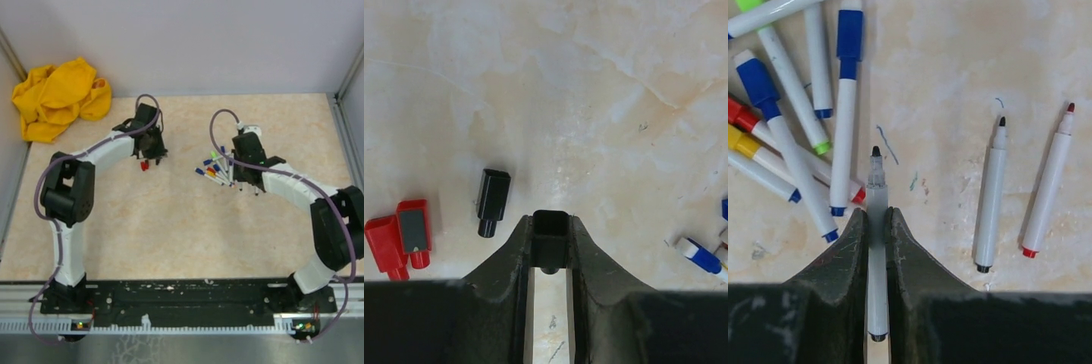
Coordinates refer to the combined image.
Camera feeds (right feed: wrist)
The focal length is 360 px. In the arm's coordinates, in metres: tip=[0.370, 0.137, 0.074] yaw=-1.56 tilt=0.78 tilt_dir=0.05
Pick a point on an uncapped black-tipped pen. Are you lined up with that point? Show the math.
Uncapped black-tipped pen: pixel (876, 183)
Spot straight below the gripper: (886, 194)
Offset right in the image: about -0.001 m
Offset up in the image: about 0.015 m
Image right, in the arm's axes = (cos(yaw), sin(yaw)) = (cos(-1.56), sin(-1.56)) = (0.011, -1.000)
Image up, in the arm's axes = (-sin(yaw), cos(yaw)) = (1.000, 0.011)
Move = offset right * image right + offset up * image up = -0.001 * (0.011, -1.000) + 0.015 * (1.000, 0.011) = (0.015, 0.001) m
Target = tip + move = (0.370, 0.137) + (0.015, 0.001) = (0.385, 0.138) m
Distance to move = sqrt(0.015^2 + 0.001^2) = 0.015 m
Lined up (within 0.02 m)? 0.015 < 0.02, so yes
